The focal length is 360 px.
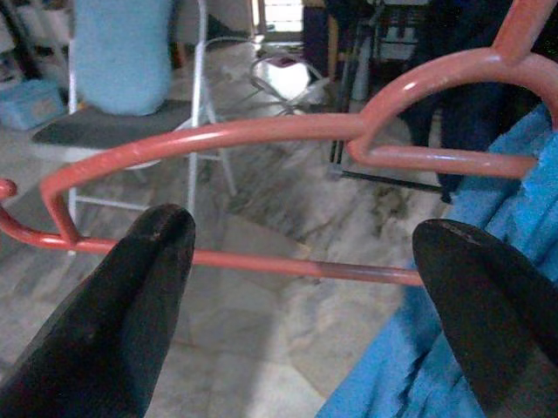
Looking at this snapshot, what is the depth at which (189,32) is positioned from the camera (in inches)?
36.55

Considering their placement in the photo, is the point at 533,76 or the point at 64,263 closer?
the point at 533,76

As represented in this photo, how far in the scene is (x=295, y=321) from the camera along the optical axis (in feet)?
2.946

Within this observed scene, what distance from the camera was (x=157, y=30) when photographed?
895mm

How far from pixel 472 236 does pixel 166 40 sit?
1008mm

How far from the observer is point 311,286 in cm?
97.8

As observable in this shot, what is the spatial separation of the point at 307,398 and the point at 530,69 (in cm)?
79.8

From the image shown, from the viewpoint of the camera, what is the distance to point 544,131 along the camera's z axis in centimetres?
12.5

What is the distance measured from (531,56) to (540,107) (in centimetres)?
2.5

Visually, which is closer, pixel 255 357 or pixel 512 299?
pixel 512 299

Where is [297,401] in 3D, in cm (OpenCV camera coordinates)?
(3.5, 42.3, 75.8)

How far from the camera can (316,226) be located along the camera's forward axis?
1.177 metres

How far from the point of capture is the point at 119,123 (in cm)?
94.6

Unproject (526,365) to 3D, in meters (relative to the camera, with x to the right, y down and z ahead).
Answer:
(0.042, 0.028, 0.060)

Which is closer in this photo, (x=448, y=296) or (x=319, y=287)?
(x=448, y=296)

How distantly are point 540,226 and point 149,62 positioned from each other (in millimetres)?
984

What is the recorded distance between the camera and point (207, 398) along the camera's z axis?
0.769m
